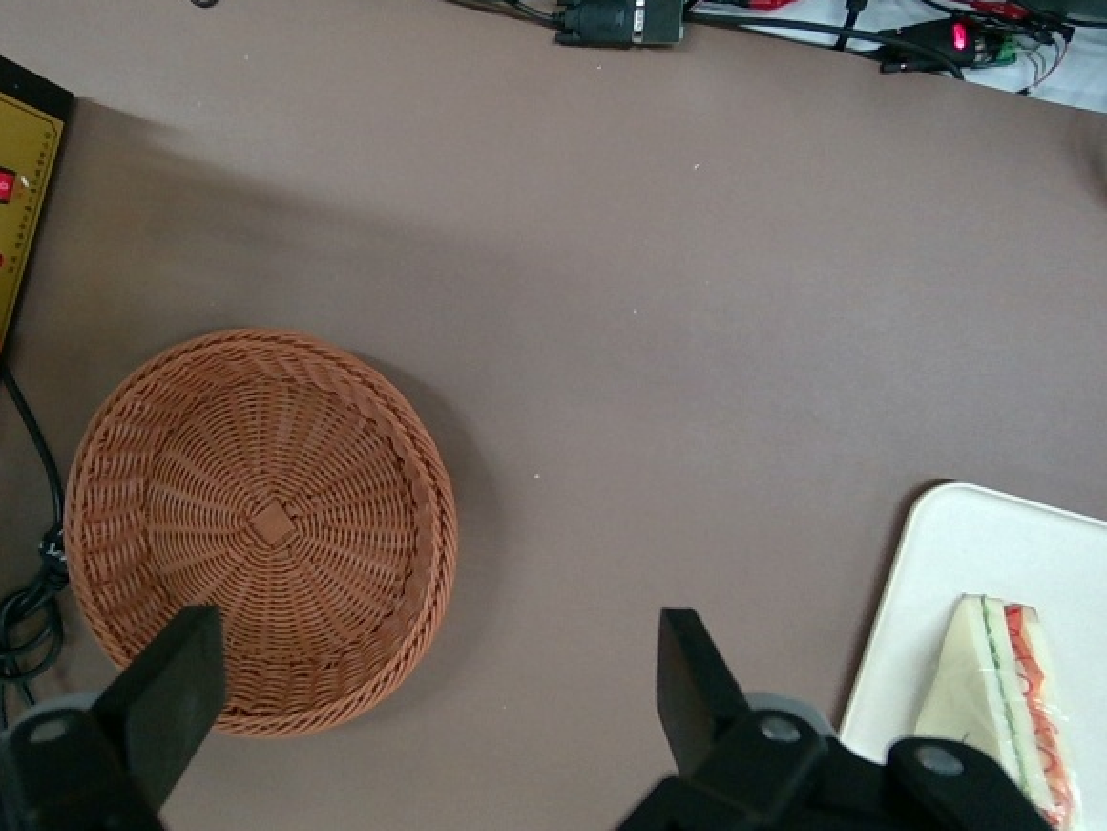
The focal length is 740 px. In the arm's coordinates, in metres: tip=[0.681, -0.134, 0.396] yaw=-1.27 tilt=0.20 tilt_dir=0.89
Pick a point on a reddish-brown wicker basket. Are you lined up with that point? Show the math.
Reddish-brown wicker basket: at (260, 478)
Where the gripper would land: (542, 452)
Offset right in the image ≈ -0.213 m
Offset up in the image ≈ -0.019 m
Image right, in the arm's axes = (cos(yaw), sin(yaw)) = (cos(-1.27), sin(-1.27)) = (0.296, -0.955)
Image up, in the arm's axes = (-sin(yaw), cos(yaw)) = (0.955, 0.296)
Move = offset right × image right + offset up × image up = -0.213 × (0.296, -0.955) + (-0.019) × (0.955, 0.296) = (-0.081, 0.198) m
New position = tip + move = (0.681, -0.134) + (-0.081, 0.198) = (0.600, 0.064) m
Length of the move = √((-0.081)² + 0.198²) = 0.214 m
Lined up (within 0.02 m)? 0.214 ≥ 0.02, so no
